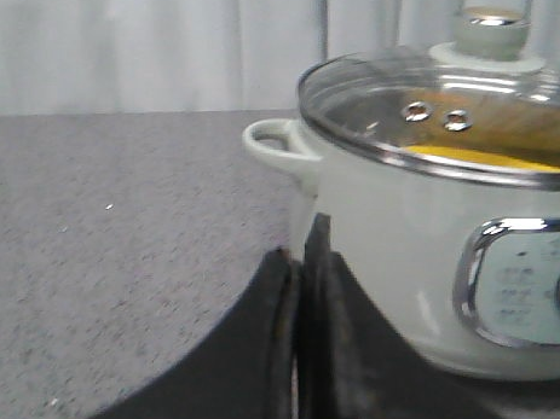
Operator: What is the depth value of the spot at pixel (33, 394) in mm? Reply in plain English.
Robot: That's 345 millimeters.
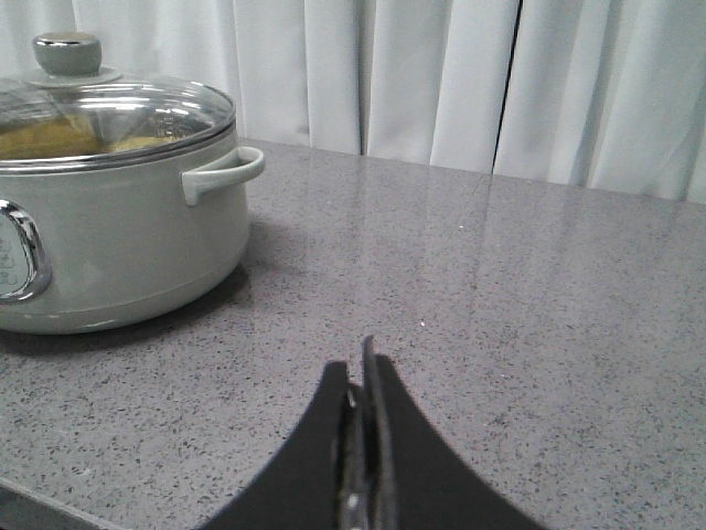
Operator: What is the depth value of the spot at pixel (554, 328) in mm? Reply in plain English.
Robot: That's 437 millimeters.
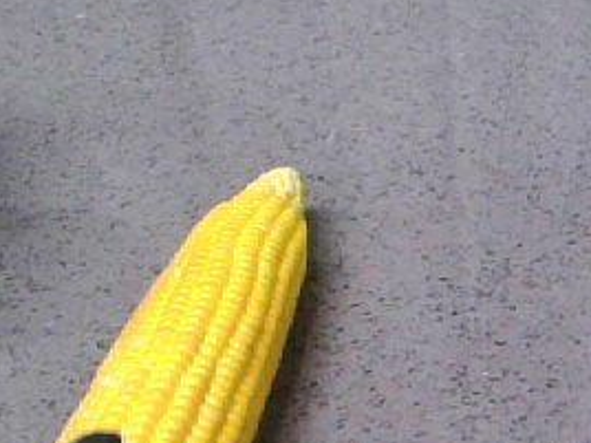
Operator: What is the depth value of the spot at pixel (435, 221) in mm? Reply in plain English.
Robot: That's 431 millimeters.
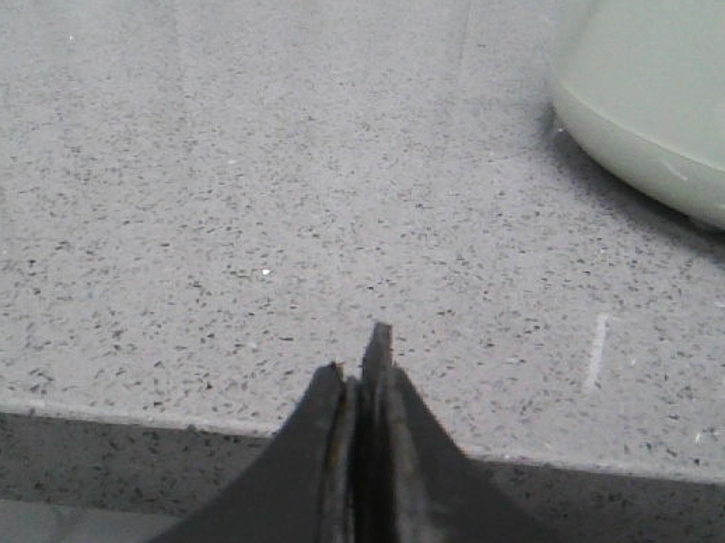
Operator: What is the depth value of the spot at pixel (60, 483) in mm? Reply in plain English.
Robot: That's 188 millimeters.
